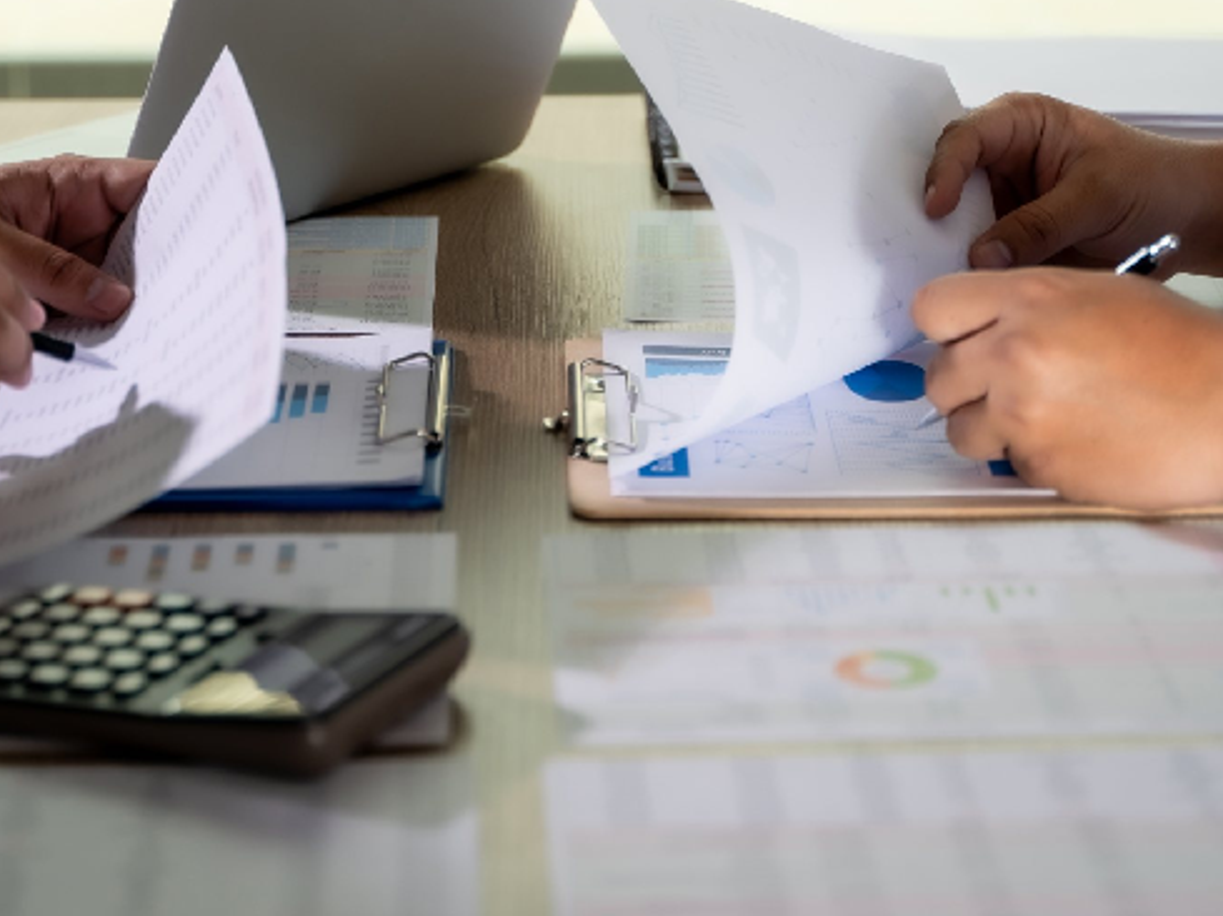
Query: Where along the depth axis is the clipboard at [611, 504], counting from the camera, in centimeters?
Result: Approximately 82.2 cm.
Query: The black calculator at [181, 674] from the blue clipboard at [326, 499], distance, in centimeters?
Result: Approximately 12.8 cm.
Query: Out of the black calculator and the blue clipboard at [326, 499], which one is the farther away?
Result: The blue clipboard.
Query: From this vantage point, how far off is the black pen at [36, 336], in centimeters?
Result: Approximately 86.4 cm.
